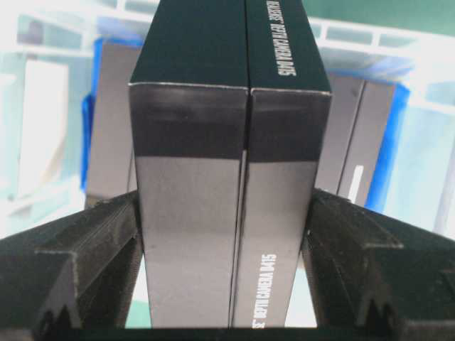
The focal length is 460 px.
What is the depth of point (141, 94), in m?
0.10
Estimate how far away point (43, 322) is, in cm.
7.5
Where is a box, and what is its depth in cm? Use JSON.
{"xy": [188, 85], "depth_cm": 10.3}
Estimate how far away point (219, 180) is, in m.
0.12
